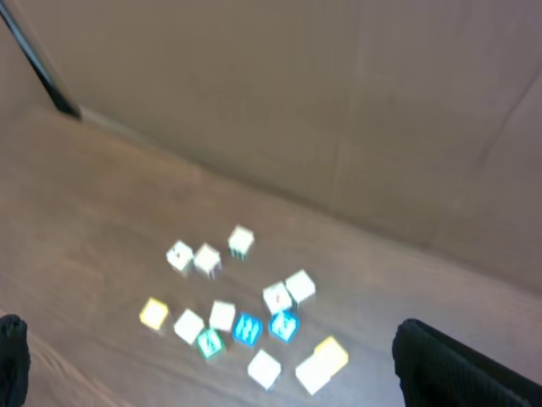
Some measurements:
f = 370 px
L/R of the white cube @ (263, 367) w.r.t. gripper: Right
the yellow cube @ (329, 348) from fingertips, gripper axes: Right: 0.129 metres / down: 0.268 metres / forward: 0.252 metres
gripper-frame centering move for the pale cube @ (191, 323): Left: 0.038 metres / down: 0.274 metres
